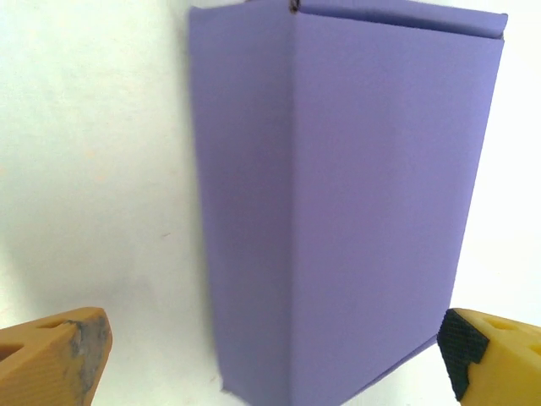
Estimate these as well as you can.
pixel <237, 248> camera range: 5 in
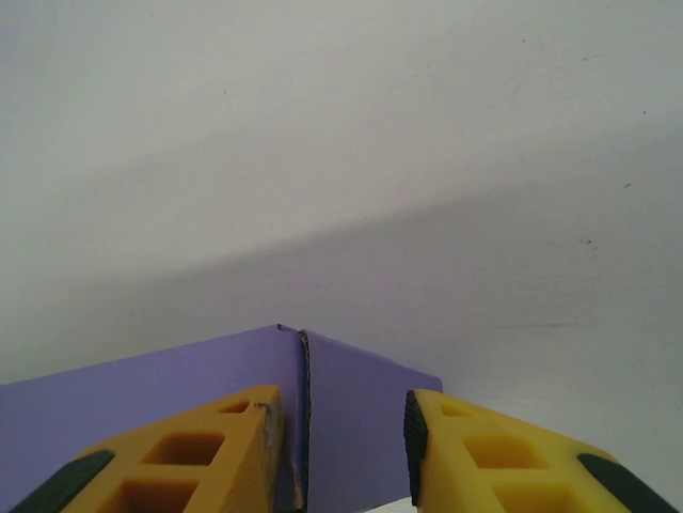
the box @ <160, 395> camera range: 5 in
